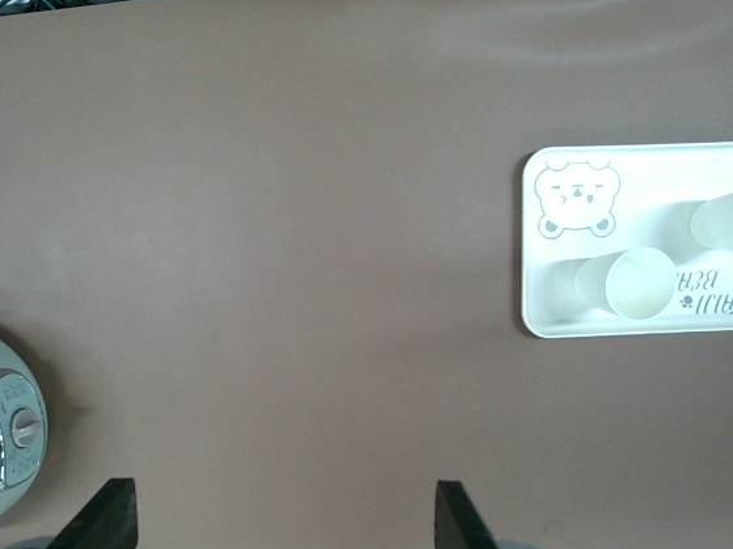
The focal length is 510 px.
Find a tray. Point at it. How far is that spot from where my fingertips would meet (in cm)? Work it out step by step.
Where the fingertips would meet: at (285, 508), depth ≈ 16.4 cm
Tray: at (594, 199), depth ≈ 59.4 cm
Ahead = object depth − fingertip depth = 59.4 − 16.4 = 43.0 cm
Right of the fingertips ≈ 33.7 cm
Down from the fingertips ≈ -20.0 cm
Total distance = √(ahead² + right² + down²) = √(43.0² + 33.7² + (-20.0)²) = 58.2 cm
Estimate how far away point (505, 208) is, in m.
0.595
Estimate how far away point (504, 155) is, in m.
0.588
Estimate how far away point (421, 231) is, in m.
0.595
